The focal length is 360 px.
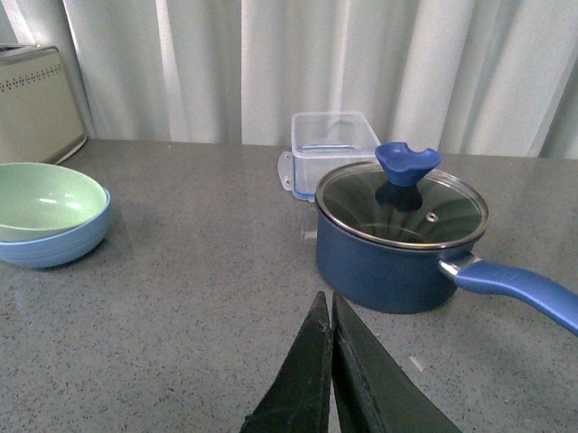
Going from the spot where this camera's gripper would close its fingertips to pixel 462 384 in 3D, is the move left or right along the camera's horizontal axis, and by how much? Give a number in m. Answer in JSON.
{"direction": "right", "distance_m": 0.134}

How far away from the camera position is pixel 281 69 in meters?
0.659

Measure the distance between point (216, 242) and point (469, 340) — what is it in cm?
29.7

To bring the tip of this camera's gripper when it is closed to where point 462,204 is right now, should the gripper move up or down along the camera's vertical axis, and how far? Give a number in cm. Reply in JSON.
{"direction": "up", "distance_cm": 3.9}

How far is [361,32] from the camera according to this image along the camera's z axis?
604 millimetres

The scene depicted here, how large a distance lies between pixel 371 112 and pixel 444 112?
13.4 centimetres

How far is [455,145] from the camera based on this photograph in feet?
2.352

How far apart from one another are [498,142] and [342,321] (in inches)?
29.81

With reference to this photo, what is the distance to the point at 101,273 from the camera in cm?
40.0

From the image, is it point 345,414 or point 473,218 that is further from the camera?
point 473,218

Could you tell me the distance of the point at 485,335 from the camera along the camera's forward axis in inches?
13.18

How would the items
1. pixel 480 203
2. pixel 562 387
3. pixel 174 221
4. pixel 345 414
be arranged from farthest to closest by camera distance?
pixel 174 221 > pixel 480 203 > pixel 562 387 > pixel 345 414

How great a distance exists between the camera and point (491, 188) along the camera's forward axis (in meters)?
0.594

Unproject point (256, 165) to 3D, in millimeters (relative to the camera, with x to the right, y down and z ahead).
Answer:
(-59, -101, 651)

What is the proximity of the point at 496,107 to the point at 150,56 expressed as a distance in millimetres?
655

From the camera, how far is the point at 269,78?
0.663 meters

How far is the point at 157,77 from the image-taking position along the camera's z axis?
2.253 feet

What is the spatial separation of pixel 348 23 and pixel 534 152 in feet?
1.489

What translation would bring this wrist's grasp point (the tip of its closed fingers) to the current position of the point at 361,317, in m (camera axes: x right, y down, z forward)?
(0.062, 0.072, 0.250)

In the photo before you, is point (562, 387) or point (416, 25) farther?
point (416, 25)

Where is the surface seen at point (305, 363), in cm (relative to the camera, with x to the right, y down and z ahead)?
(0.3, 2.8, 7.1)

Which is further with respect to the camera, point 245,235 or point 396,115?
point 396,115

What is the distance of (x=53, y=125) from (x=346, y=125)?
53.0cm

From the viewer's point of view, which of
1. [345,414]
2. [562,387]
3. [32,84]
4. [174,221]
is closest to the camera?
[345,414]

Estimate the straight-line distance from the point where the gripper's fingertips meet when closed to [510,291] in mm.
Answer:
224

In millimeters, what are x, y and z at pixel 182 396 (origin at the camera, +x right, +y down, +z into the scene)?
(-84, 138, 280)

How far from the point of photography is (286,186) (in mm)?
562
